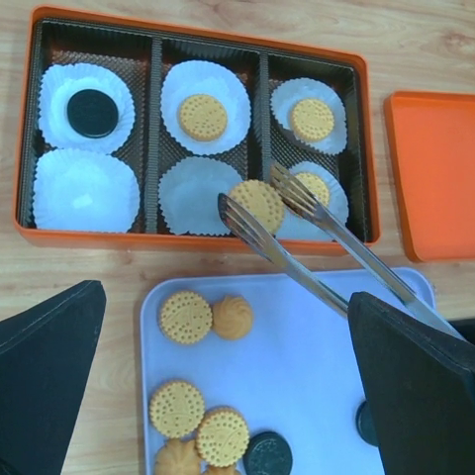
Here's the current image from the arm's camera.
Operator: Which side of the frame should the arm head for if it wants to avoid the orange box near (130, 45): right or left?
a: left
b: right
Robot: b
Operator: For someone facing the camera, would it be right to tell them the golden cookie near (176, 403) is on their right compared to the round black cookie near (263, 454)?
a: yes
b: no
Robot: a
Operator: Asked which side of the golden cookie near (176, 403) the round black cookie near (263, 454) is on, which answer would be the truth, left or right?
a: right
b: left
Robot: a
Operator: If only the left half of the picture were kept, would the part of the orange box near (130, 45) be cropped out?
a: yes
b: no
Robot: b
